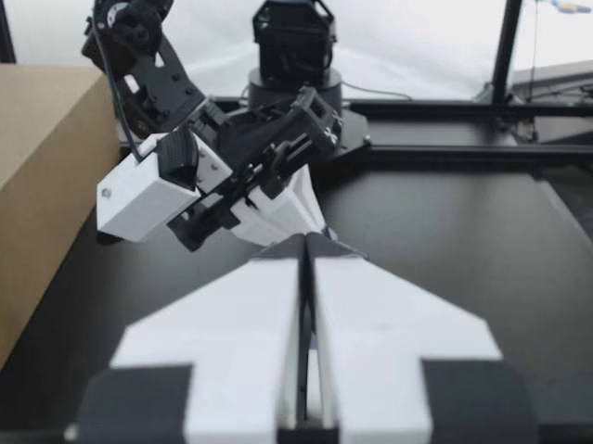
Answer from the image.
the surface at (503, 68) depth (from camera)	86 cm
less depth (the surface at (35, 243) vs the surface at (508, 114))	the surface at (35, 243)
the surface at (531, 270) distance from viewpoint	57 cm
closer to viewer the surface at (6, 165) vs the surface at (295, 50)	the surface at (6, 165)
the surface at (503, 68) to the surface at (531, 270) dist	41 cm
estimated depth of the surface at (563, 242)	61 cm
